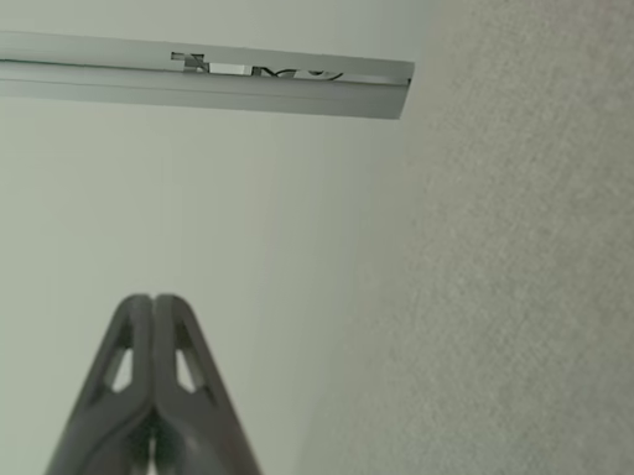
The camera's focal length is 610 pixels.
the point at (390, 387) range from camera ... 36.6 centimeters.
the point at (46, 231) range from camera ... 71.7 centimeters.
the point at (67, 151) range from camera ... 66.9 centimeters.
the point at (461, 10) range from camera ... 34.2 centimeters.
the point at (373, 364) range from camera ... 40.0 centimeters.
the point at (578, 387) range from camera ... 22.0 centimeters.
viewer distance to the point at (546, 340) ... 23.7 centimeters.
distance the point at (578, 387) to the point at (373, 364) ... 18.9 centimeters.
